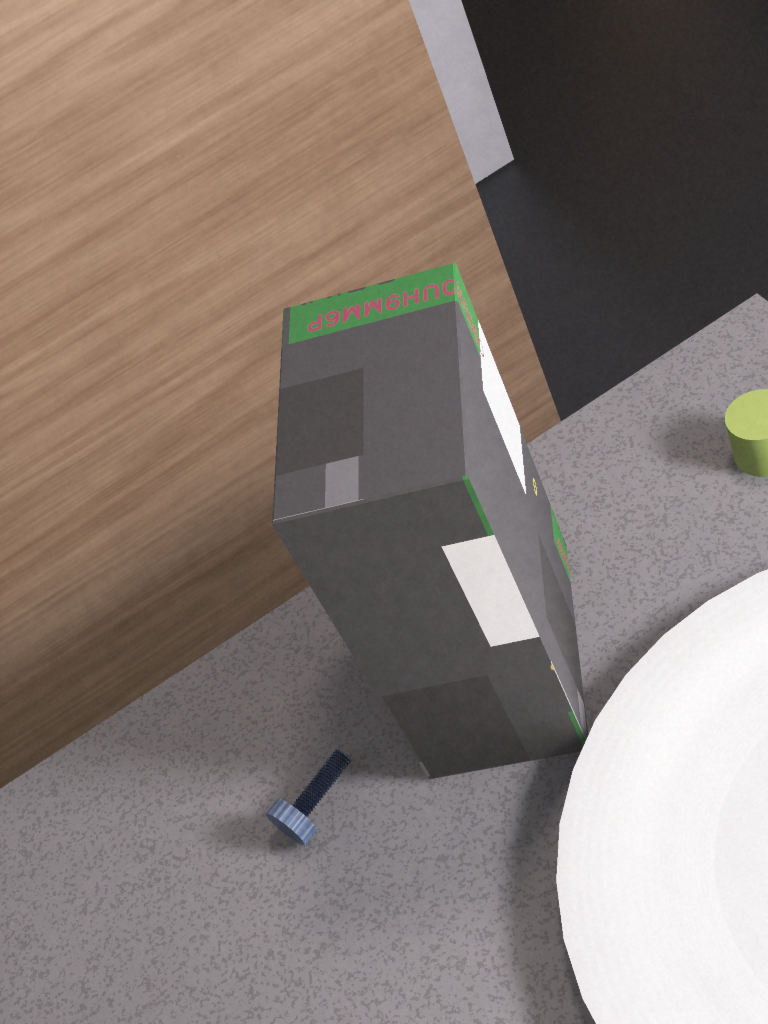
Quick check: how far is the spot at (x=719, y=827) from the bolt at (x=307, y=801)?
0.153 m
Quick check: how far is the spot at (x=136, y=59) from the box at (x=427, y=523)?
0.501 m
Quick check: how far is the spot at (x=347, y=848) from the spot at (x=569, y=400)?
1.105 m
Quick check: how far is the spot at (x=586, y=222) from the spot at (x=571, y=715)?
1.336 m
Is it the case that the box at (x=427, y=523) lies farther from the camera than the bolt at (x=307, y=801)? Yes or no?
no
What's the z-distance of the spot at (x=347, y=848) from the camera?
0.562 m
